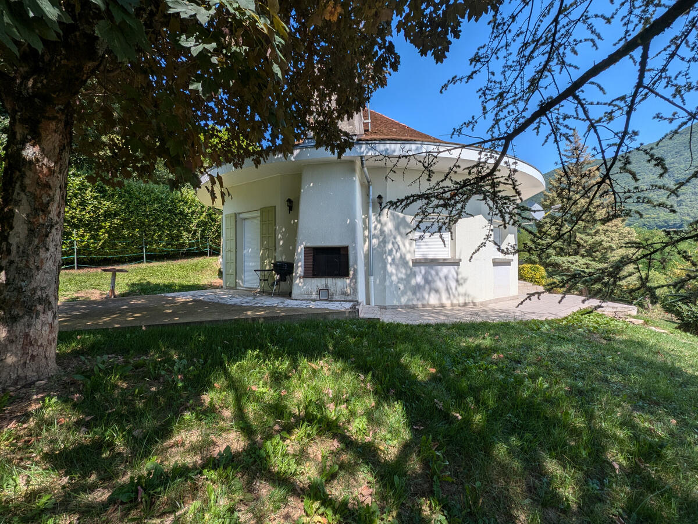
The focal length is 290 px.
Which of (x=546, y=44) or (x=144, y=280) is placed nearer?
(x=546, y=44)

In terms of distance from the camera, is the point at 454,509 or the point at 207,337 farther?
the point at 207,337

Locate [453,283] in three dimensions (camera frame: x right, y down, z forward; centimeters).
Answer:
(318, 64, 892)

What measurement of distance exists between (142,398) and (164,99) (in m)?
2.29

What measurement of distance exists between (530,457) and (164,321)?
4.93 meters

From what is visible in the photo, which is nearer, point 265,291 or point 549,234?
point 549,234

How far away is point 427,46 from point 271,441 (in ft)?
13.2

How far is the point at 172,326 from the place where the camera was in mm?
4465

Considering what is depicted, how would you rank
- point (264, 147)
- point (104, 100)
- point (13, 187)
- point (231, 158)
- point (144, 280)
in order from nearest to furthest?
point (13, 187), point (104, 100), point (231, 158), point (264, 147), point (144, 280)

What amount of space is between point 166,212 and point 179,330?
13.9 metres

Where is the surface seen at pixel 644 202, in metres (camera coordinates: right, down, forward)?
(2.03, -0.41, 2.03)

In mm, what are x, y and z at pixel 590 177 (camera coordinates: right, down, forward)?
(1846, -642, 2250)

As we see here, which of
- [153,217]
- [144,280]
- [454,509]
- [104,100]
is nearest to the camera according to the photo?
[454,509]

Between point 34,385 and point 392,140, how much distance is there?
7318mm

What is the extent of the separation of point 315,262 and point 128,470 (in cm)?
621

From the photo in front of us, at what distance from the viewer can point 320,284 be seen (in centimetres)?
753

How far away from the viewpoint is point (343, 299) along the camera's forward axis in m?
7.44

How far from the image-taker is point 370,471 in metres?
1.81

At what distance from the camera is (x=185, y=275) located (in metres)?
13.1

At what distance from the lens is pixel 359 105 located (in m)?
4.13

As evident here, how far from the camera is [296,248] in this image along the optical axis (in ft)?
25.5

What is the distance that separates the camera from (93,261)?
13078mm

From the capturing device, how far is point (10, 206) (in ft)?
7.54
